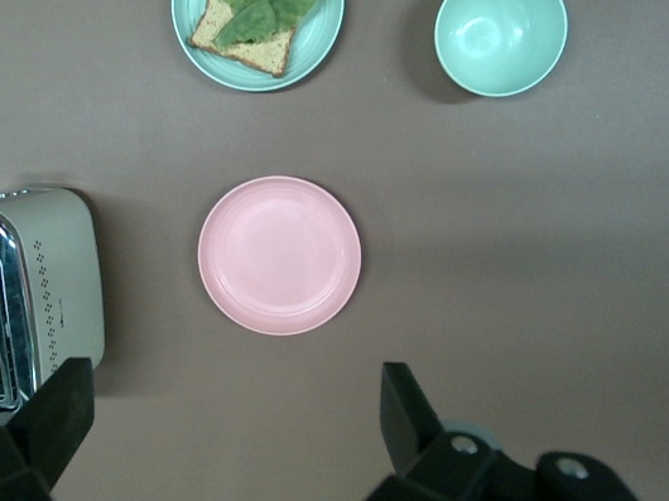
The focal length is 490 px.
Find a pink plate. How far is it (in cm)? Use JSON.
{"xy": [280, 245], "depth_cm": 61.7}
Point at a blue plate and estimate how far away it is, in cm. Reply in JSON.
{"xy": [317, 34], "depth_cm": 57.0}
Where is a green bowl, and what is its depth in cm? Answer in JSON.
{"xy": [501, 20], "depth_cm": 54.7}
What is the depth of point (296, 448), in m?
0.654
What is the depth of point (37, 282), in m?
0.487
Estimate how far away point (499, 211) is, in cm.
58.9
